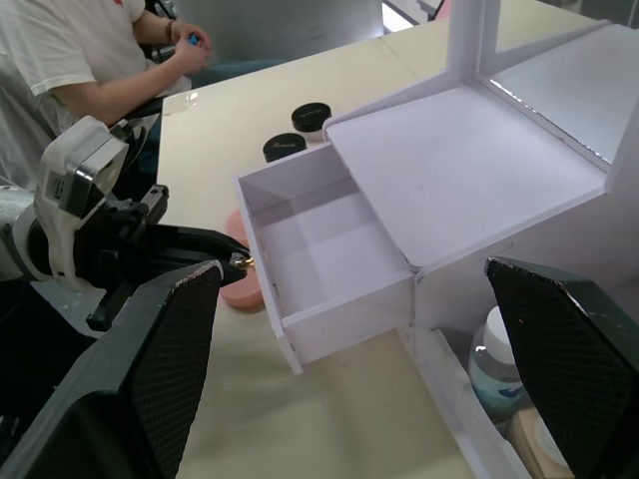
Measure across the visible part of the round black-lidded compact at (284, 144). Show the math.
Real span ≈ 5.2 cm
Edge pixels: (263, 152), (304, 137)
Span in the image = sqrt((304 - 263)^2 + (152 - 137)^2) = 44 px
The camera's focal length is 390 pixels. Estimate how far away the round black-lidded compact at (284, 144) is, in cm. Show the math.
Distance from the camera = focal length * real span / span in the image = 390 * 5.2 / 44 = 46.1 cm
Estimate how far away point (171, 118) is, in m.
0.642
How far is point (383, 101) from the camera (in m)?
0.310
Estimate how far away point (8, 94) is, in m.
0.894
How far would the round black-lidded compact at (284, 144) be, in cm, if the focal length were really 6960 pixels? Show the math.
Distance from the camera = focal length * real span / span in the image = 6960 * 5.2 / 44 = 822.5 cm
